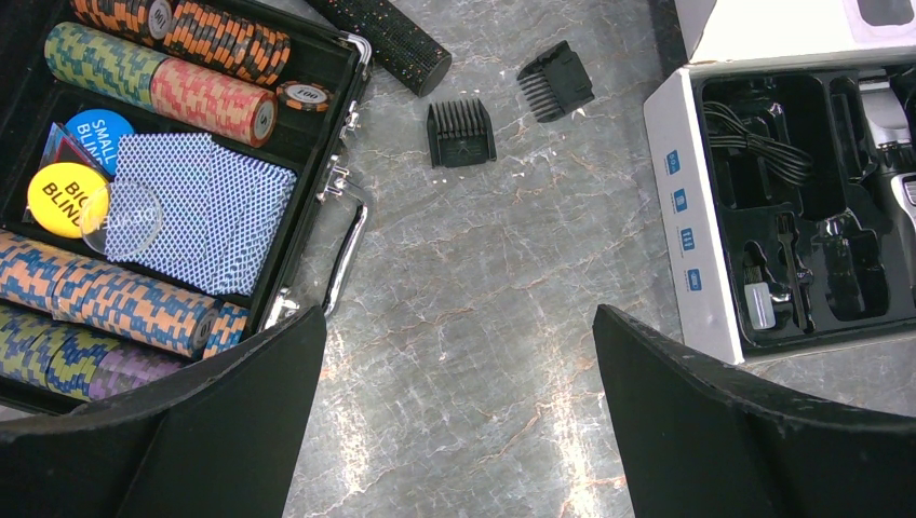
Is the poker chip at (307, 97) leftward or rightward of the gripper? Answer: Left.
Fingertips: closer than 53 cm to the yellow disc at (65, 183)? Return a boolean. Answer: True
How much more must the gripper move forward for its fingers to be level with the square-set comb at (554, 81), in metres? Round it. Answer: 0.26 m.
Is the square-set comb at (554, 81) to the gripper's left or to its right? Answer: Right.
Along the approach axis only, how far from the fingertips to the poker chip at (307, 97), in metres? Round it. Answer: 0.22 m.
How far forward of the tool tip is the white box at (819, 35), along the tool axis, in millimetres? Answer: 255 mm.
